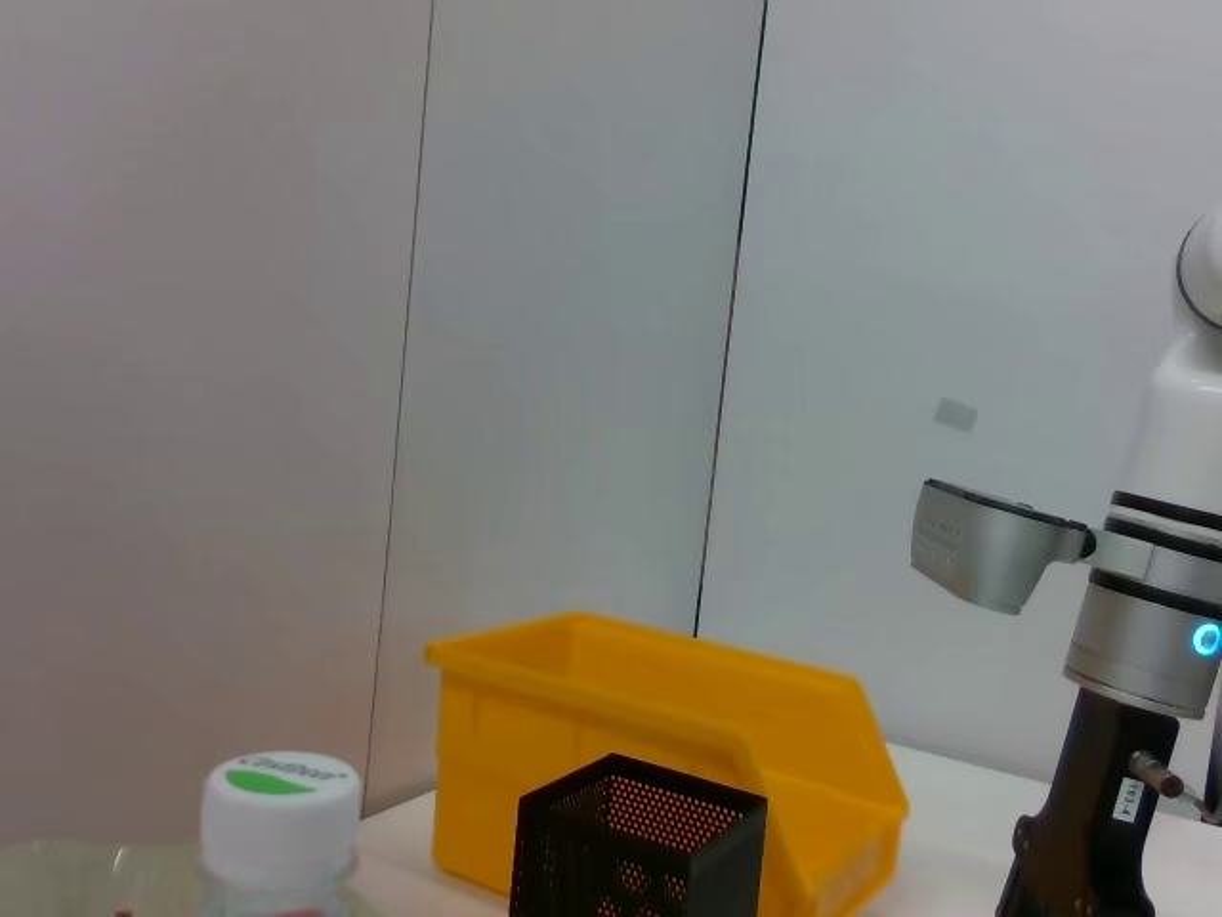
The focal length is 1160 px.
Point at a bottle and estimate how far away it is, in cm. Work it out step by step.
Location: (281, 810)
Edge pixels: (203, 834), (356, 834)
Span in pixels = 356 - 203 = 153 px
True span ≈ 3.0 cm
Depth = focal length · true span / span in pixels = 1160 · 3.0 / 153 = 22.7 cm
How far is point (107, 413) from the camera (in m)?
0.502
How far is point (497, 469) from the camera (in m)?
0.742
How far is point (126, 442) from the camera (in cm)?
51.1
